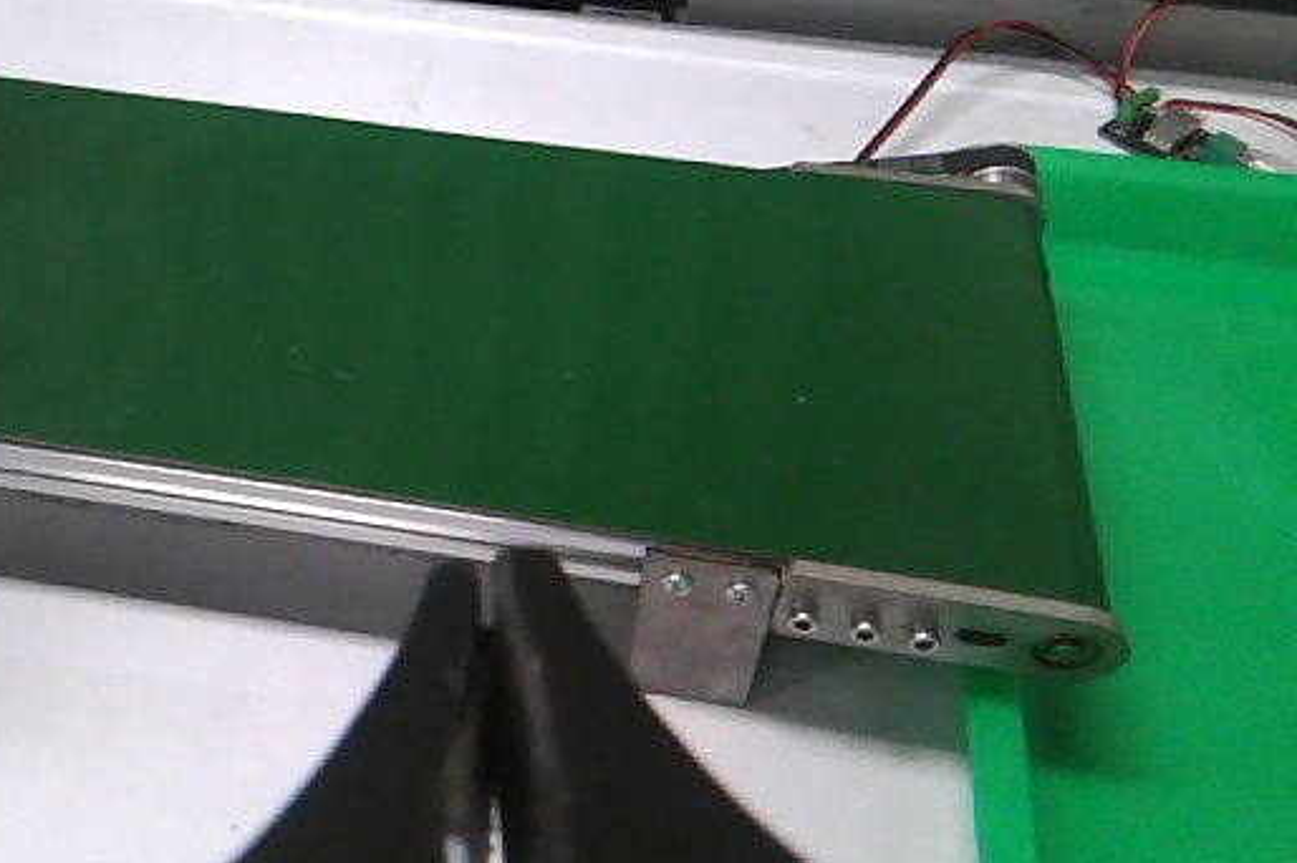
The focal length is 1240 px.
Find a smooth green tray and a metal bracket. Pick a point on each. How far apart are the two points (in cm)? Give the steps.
Smooth green tray: pixel (1154, 773), depth ≈ 33.6 cm
Metal bracket: pixel (705, 606), depth ≈ 31.6 cm
Difference across the image ≈ 13.3 cm
Depth difference = 33.6 - 31.6 = 2.0 cm
Total distance = √(difference across the image² + depth difference²) = √(13.3² + 2.0²) = 13.4 cm
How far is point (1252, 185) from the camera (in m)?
0.455
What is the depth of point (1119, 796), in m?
0.331
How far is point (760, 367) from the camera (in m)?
0.346
